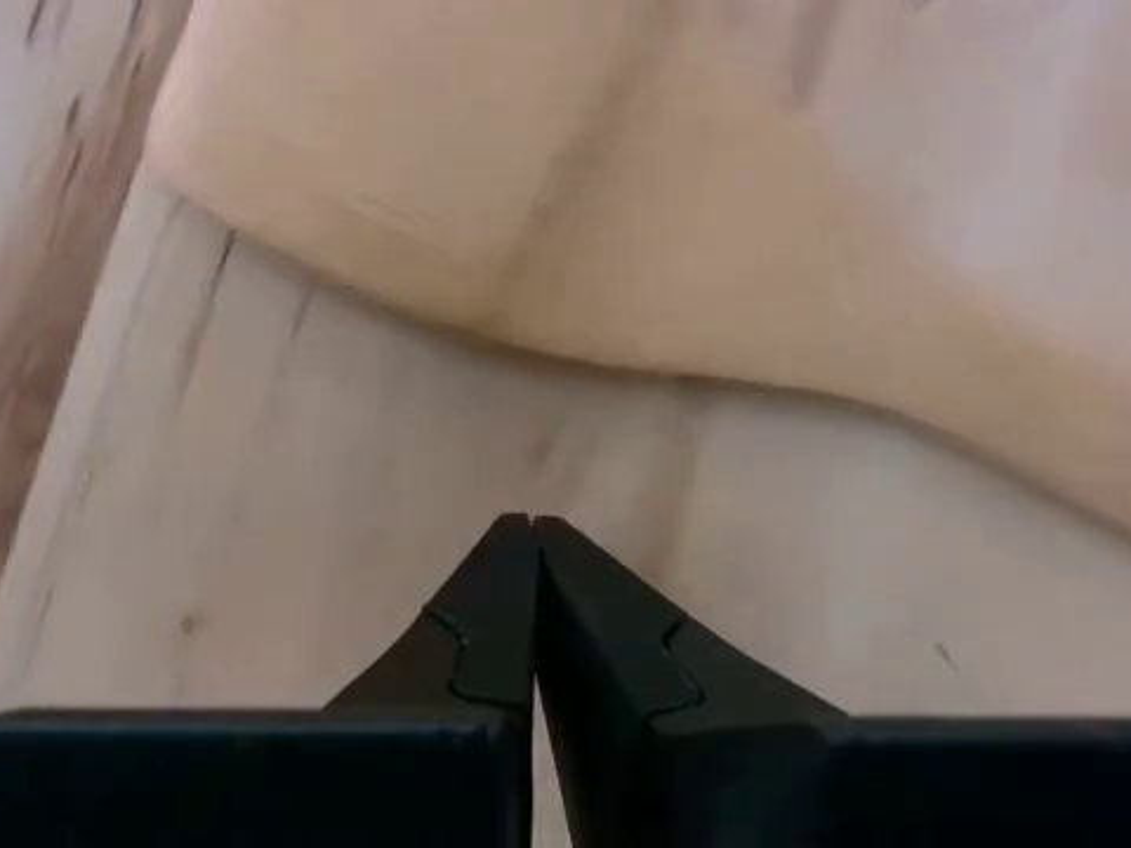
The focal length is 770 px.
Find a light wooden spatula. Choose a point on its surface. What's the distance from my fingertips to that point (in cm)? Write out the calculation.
Where the fingertips would meet: pixel (528, 564), depth ≈ 11.0 cm
Light wooden spatula: pixel (528, 163), depth ≈ 12.0 cm
Forward = object depth − fingertip depth = 12.0 − 11.0 = 1.0 cm
Right of the fingertips ≈ 0.1 cm
Down from the fingertips ≈ -6.1 cm
Straight-line distance = √(forward² + right² + down²) = √(1.0² + 0.1² + (-6.1)²) = 6.2 cm
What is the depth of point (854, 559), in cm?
12.6
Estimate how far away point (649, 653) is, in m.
0.067
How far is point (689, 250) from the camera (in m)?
0.122
